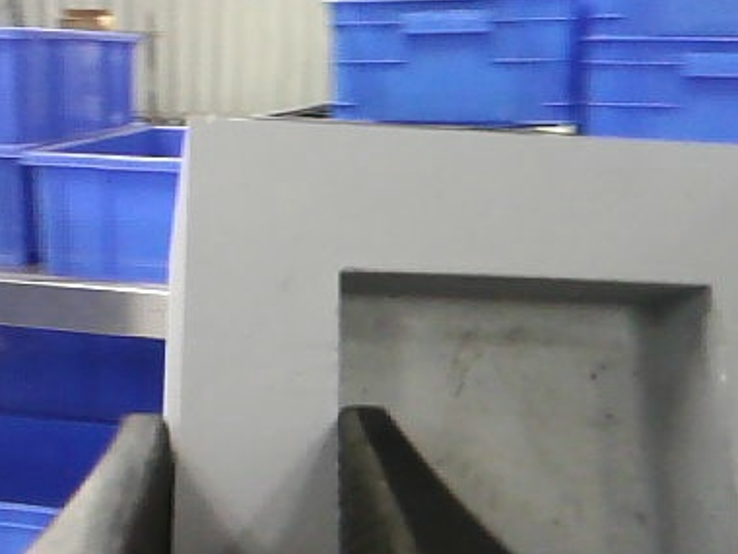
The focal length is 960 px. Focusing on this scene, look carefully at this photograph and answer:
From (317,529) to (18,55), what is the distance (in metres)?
1.239

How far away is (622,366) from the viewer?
14.7cm

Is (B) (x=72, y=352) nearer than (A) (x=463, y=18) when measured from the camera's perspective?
No

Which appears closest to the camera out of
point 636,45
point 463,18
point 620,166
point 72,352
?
point 620,166

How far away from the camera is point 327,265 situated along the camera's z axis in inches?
5.06

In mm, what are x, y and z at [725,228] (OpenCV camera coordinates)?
(51, -7, 146)

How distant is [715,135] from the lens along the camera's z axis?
1.031m

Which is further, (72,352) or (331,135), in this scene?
(72,352)

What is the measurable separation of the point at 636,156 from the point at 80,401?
160.3cm

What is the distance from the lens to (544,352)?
14.5 centimetres

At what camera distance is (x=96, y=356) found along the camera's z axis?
5.290ft

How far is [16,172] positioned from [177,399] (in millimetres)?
1222

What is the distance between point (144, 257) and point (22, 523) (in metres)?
0.428

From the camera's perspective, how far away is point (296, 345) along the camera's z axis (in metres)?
0.129

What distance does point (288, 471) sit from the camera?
11.8 centimetres

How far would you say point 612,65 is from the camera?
1.057m

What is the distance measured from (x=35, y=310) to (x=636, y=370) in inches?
43.45

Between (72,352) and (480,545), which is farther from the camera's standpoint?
(72,352)

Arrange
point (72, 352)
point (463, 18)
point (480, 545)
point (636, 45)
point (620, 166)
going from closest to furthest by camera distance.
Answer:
point (480, 545), point (620, 166), point (636, 45), point (463, 18), point (72, 352)

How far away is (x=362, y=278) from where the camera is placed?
0.442 feet

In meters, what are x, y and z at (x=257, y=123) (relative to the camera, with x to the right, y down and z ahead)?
(-0.016, -0.022, 0.134)

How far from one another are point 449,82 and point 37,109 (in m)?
0.569

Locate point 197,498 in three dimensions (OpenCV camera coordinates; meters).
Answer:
(-0.021, 0.027, 0.115)
